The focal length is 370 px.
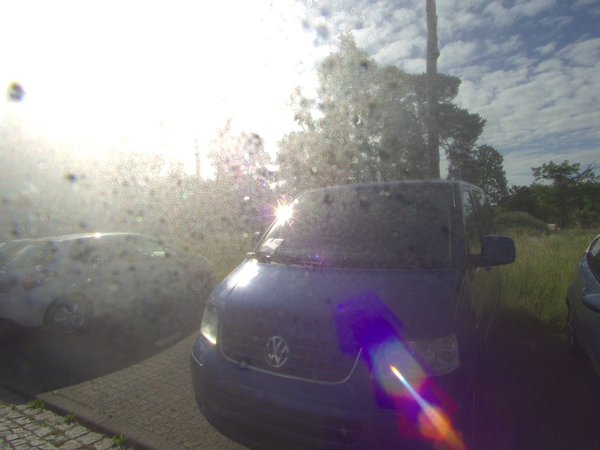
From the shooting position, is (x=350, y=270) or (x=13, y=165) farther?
(x=13, y=165)

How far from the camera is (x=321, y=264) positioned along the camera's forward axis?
244cm

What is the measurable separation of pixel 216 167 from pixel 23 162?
4367 cm

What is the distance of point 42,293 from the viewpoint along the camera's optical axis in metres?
5.09

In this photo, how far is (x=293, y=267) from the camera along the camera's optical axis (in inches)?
104

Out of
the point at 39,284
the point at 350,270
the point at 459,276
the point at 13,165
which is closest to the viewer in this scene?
the point at 459,276

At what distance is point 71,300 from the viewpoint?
5.35 m

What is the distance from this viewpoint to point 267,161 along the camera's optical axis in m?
59.9

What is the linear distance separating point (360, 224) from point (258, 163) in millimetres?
60198

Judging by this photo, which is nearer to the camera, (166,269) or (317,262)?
(317,262)

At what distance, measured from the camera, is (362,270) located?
244 centimetres

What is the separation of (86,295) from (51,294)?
57 centimetres

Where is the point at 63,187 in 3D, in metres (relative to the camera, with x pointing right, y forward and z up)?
(-13.60, 21.18, 2.07)

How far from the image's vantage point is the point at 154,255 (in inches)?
272

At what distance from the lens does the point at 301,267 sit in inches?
102

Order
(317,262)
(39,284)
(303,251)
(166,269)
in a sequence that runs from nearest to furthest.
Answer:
(317,262), (303,251), (39,284), (166,269)

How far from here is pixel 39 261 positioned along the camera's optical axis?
529 centimetres

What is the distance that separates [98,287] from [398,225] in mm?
4743

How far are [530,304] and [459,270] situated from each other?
4156mm

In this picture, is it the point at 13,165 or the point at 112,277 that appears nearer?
the point at 112,277

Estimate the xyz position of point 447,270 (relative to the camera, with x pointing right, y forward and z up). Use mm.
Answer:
(896, 2241, -269)

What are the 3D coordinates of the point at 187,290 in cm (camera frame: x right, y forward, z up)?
(-222, 724, -123)

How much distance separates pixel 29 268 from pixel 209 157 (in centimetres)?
6160
